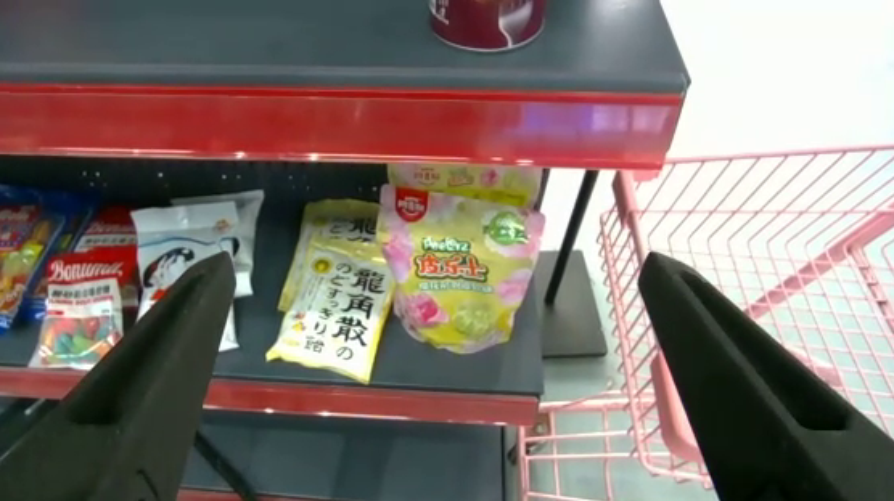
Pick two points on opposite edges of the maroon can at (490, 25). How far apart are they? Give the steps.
Real span ~ 5.9 cm
Edge pixels: (433, 25), (542, 25)
Span in pixels = 542 - 433 = 109 px
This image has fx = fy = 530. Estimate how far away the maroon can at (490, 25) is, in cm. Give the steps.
Distance from the camera = focal length * real span / span in pixels = 530 * 5.9 / 109 = 28.7 cm
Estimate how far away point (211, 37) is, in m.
0.314
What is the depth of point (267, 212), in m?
0.790
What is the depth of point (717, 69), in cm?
176.9
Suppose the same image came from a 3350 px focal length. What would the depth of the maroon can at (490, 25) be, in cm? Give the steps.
Distance from the camera = focal length * real span / span in pixels = 3350 * 5.9 / 109 = 181.3 cm
